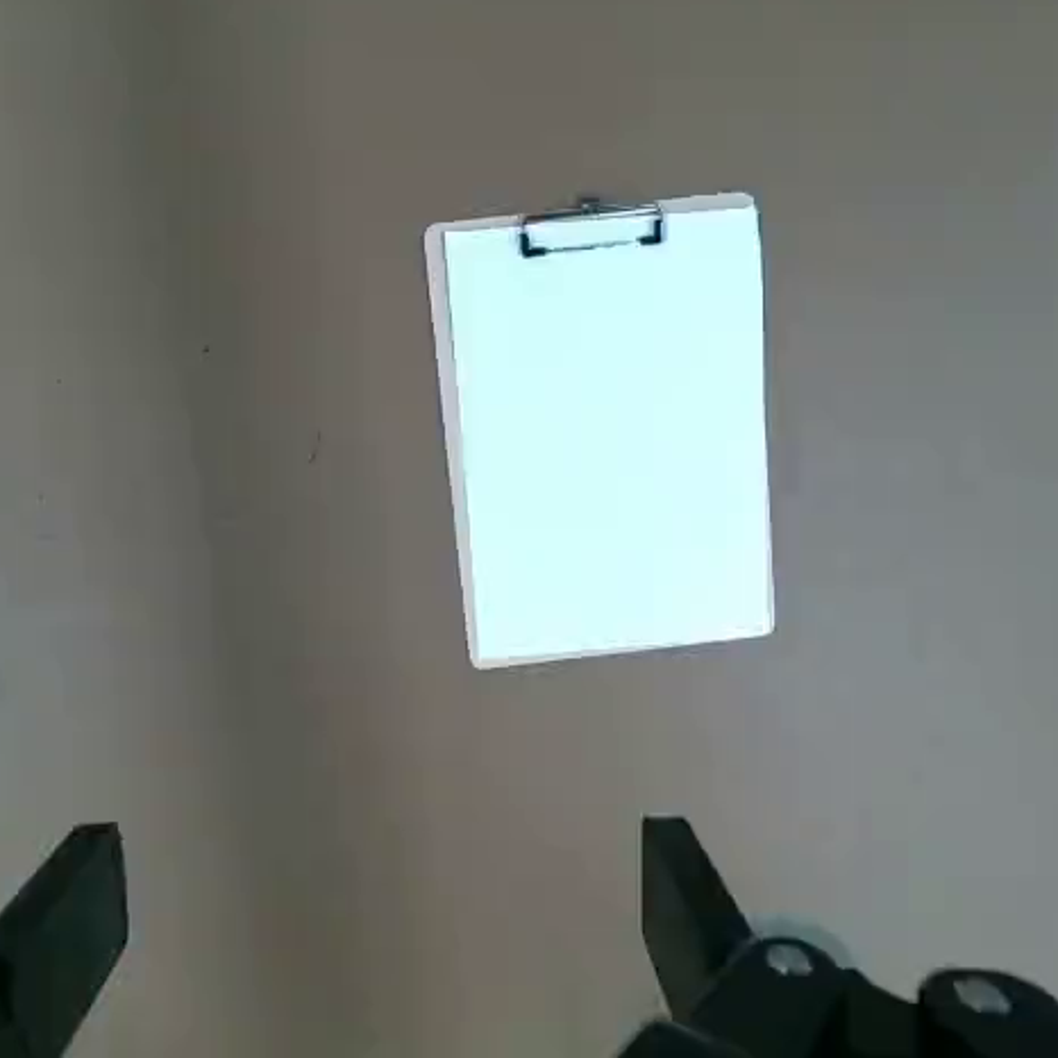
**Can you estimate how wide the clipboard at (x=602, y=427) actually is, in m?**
0.223 metres.

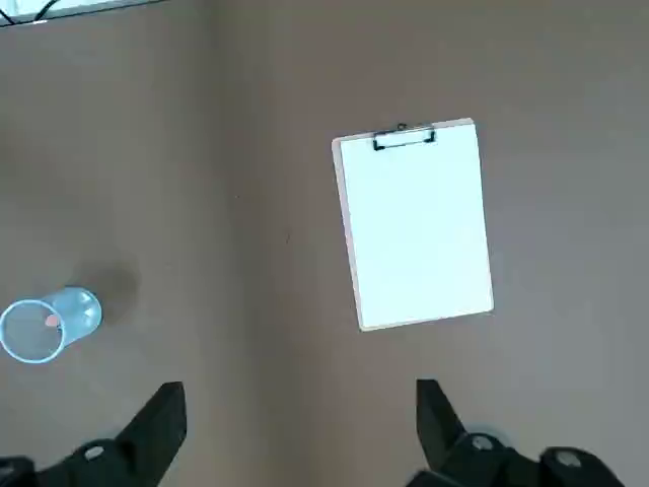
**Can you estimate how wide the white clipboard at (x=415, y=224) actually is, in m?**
0.223 metres.

